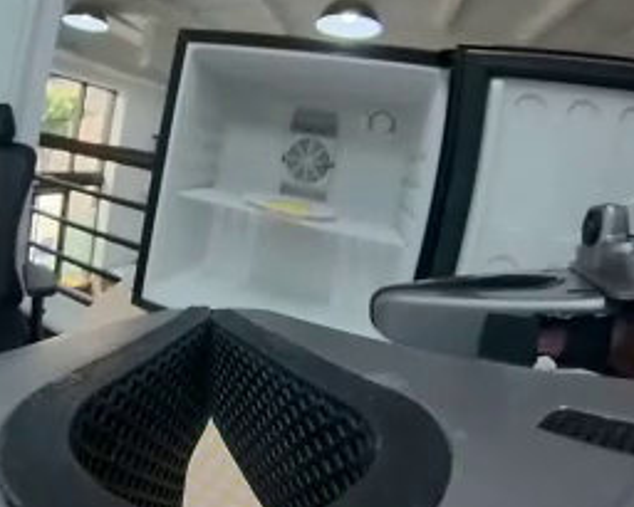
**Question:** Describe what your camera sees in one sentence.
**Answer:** An open small fridge with a white interior holds a plate with something yellow on its shelf, with a dark gripper in the foreground and a black chair and railing off to the left.

**Question:** Figure out whether the spot at (211, 176) or the plate at (288, 211) is nearer the camera.
**Answer:** plate at (288, 211)

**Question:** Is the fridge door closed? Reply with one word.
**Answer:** No

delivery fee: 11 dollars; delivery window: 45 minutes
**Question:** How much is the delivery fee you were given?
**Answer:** 11 dollars

